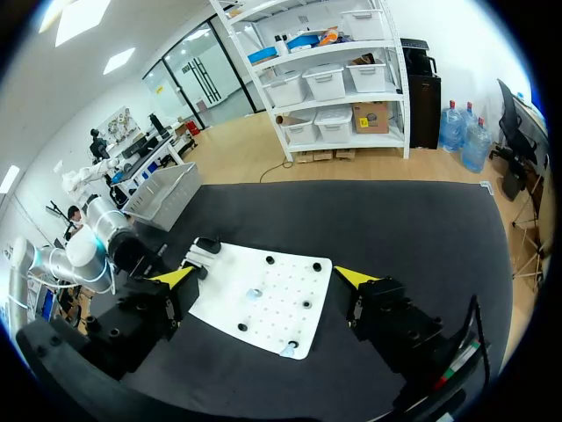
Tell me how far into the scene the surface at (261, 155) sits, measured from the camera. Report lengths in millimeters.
~2187 millimeters
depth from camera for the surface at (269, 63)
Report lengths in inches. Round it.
~44 inches
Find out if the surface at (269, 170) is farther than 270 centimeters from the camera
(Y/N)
N
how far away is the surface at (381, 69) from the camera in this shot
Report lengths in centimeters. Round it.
~86 centimeters
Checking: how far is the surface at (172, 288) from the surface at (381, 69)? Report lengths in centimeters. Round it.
~152 centimeters
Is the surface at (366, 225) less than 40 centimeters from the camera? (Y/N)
Y
